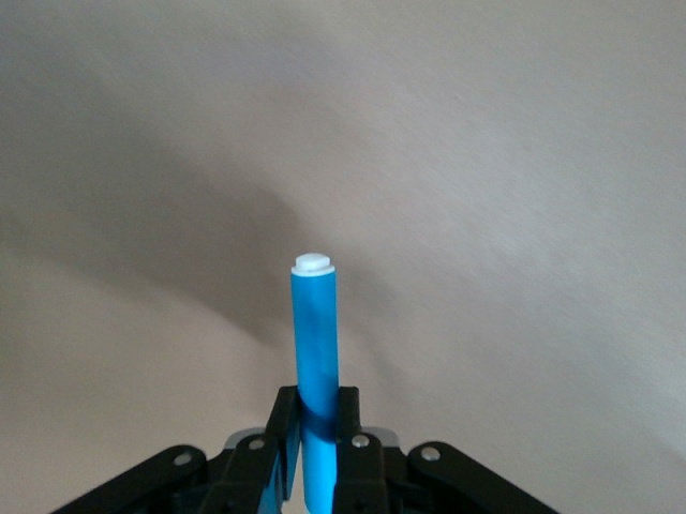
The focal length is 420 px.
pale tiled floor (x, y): Not in view.
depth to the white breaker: No white breaker visible.
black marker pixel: Not in view.
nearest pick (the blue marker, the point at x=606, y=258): The blue marker.
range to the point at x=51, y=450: 23 cm.
